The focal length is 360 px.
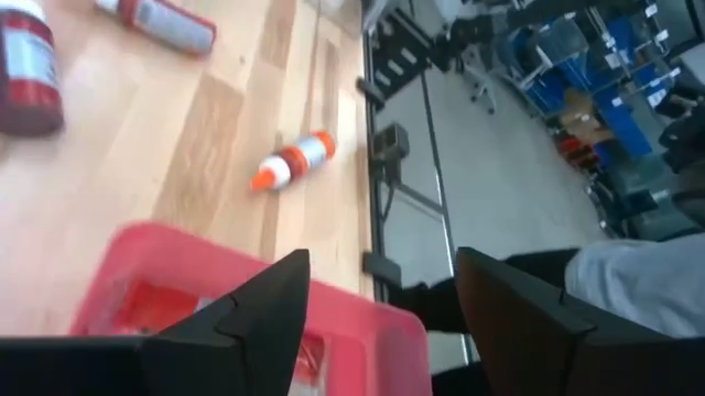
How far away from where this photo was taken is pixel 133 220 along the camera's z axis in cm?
25.8

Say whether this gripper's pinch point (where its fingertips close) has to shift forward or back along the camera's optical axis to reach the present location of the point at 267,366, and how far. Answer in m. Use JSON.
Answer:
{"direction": "back", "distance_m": 0.041}

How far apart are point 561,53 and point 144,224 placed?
4633 mm

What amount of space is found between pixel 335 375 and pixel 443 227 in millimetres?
2139

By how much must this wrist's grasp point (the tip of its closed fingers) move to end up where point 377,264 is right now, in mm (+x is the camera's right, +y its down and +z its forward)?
(16, 52, 298)

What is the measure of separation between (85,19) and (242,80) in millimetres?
143

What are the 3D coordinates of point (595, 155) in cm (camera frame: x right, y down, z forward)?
(371.4, -71.4, 545.6)

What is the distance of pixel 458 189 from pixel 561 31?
2.54 m

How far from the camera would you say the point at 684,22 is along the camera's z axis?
441.5 centimetres

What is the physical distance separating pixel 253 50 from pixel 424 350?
38.3 cm

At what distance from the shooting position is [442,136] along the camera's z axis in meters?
2.98

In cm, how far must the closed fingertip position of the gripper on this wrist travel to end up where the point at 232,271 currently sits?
16.5

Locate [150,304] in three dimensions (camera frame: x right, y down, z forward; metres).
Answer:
(-0.136, 0.068, 0.236)

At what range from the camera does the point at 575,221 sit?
4746 millimetres

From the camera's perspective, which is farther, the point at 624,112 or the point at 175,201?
the point at 624,112

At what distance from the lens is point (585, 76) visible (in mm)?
4912

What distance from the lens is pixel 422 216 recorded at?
223.5cm

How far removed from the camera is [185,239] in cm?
21.8

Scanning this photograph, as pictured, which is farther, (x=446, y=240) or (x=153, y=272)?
(x=446, y=240)

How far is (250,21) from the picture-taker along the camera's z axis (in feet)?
1.49

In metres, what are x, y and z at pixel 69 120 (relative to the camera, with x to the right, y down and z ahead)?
(-0.207, -0.059, 0.257)

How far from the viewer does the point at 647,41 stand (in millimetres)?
4615

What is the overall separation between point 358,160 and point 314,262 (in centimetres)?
17.7

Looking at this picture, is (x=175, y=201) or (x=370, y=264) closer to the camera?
(x=175, y=201)

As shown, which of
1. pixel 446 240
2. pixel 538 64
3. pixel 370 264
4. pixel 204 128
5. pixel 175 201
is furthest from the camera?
pixel 538 64

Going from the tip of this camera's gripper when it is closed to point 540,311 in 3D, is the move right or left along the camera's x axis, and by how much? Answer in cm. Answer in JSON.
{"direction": "right", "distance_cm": 2.5}

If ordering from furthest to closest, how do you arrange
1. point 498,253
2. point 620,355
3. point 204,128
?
point 498,253
point 204,128
point 620,355
